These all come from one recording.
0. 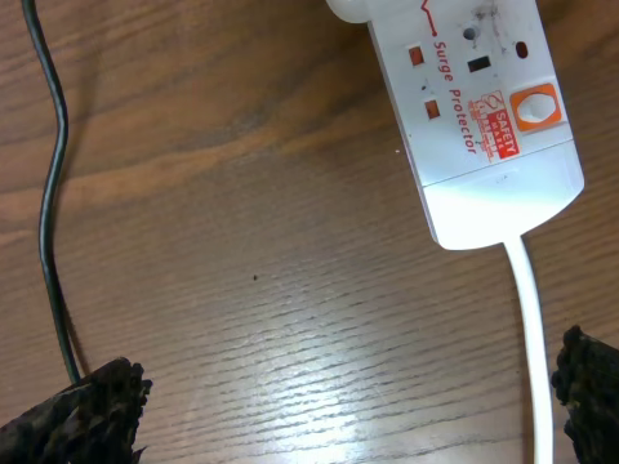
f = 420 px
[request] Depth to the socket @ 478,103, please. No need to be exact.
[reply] 16 centimeters
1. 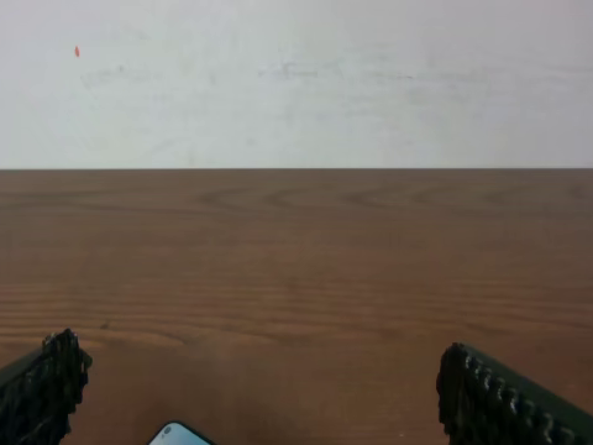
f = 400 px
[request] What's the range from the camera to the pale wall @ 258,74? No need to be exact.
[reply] 56 centimeters
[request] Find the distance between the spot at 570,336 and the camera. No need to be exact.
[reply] 36 centimeters
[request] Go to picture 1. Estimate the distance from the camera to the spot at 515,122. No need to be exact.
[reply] 66 centimeters
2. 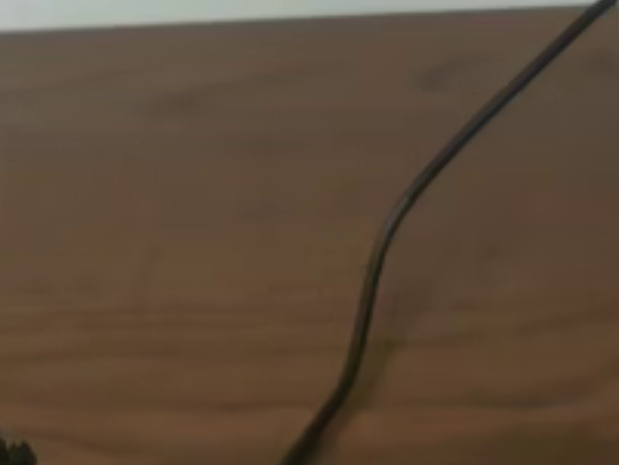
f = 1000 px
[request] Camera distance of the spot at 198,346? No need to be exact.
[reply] 38 centimeters
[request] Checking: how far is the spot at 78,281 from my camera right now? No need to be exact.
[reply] 42 centimeters
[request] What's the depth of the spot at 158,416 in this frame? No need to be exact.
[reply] 35 centimeters
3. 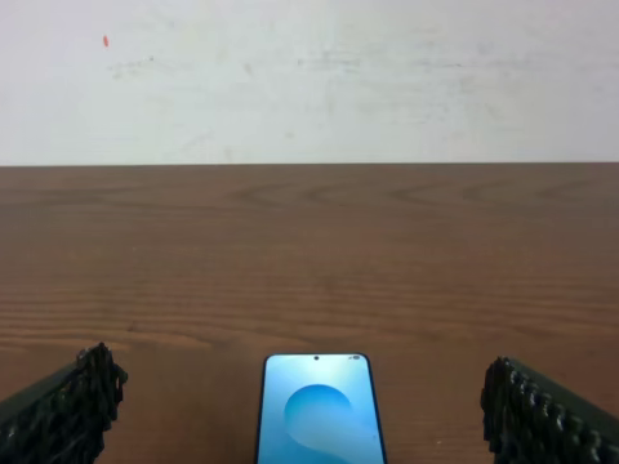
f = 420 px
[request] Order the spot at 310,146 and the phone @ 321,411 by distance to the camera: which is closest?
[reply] the phone @ 321,411
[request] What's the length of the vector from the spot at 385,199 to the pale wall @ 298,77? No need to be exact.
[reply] 20 centimeters
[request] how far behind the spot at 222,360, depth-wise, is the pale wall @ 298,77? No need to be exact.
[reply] 25 centimeters
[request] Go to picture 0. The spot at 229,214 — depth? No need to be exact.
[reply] 21 centimeters
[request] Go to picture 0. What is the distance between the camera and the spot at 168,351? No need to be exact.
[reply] 22 centimeters
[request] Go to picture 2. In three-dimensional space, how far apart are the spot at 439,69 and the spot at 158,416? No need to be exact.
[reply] 27 centimeters
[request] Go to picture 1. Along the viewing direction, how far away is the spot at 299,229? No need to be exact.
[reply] 47 centimeters
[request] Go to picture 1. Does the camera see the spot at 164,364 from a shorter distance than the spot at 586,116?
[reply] yes
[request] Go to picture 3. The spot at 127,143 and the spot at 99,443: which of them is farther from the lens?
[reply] the spot at 127,143
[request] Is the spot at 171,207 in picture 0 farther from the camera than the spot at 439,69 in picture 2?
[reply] no
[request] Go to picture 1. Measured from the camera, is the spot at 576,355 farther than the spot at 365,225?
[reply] no
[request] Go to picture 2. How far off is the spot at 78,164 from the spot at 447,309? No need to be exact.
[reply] 21 centimeters
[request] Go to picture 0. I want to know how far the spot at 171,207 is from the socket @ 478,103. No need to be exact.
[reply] 15 centimeters
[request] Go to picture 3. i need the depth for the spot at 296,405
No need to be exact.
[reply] 27 centimeters
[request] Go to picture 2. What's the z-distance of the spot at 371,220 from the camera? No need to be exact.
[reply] 43 centimeters
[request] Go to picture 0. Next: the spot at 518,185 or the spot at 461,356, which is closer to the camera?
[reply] the spot at 518,185
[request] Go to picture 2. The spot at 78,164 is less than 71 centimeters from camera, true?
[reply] yes
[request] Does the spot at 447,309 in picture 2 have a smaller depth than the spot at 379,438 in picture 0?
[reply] no
